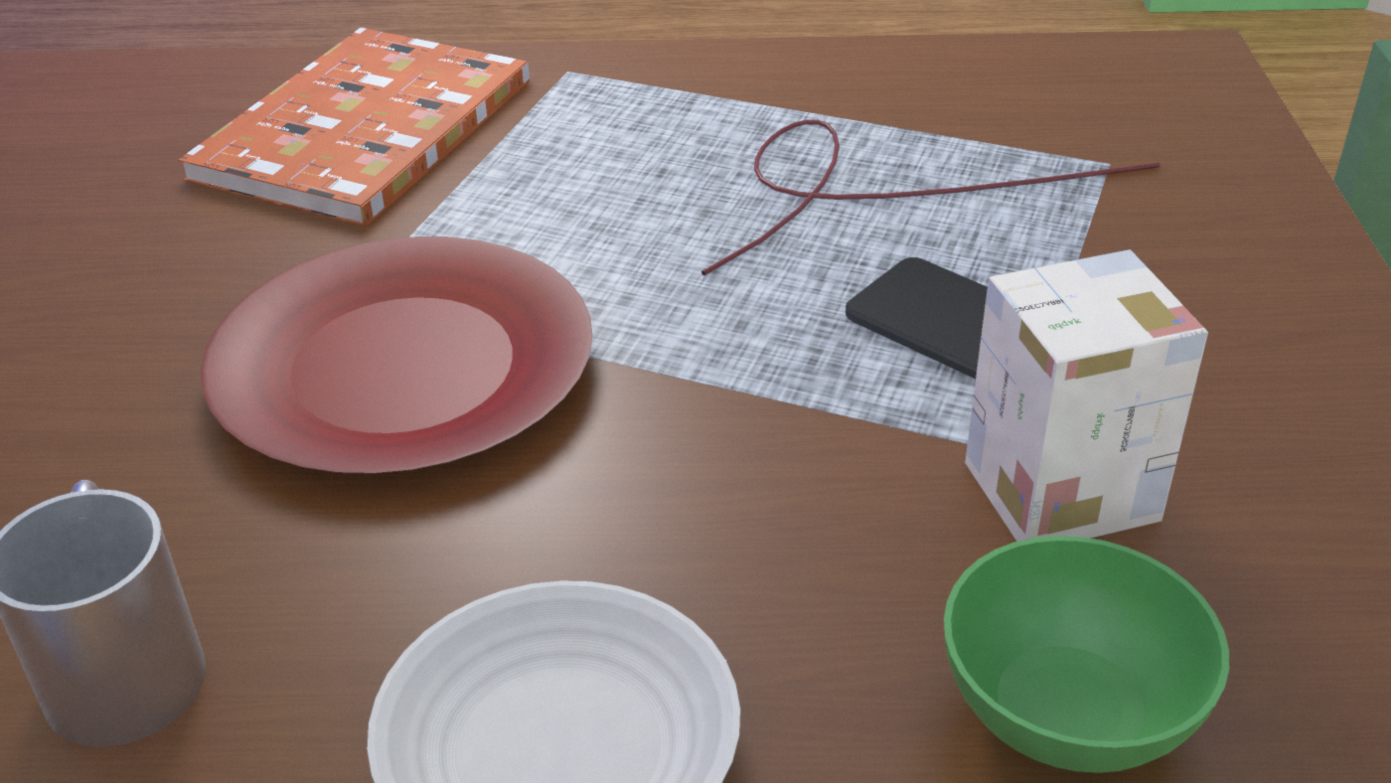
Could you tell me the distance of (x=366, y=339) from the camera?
2.927 feet

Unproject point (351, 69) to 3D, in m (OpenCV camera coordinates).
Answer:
(-0.258, -0.241, 1.133)

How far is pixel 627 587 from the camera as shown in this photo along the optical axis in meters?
0.739

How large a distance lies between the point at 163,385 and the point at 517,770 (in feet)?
1.170

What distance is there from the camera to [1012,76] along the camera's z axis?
44.95 inches

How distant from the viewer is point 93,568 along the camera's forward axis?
694 millimetres

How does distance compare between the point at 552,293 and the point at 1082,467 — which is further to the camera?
the point at 552,293

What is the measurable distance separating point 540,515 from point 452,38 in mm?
2716

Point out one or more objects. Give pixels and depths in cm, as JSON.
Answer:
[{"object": "plate", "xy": [396, 354], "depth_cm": 88.0}, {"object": "mug", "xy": [108, 638], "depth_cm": 63.3}]

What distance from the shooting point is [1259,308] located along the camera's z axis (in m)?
0.908

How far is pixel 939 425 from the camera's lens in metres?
0.829

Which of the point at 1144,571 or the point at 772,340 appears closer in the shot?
the point at 1144,571

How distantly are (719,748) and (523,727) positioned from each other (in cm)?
9.2

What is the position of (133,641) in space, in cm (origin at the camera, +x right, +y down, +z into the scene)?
(-23.8, 10.6, 64.2)

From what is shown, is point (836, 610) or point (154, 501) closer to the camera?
point (836, 610)

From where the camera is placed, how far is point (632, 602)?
70.1 cm

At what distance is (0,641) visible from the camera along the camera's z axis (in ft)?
2.359

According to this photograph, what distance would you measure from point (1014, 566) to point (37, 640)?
0.424 meters
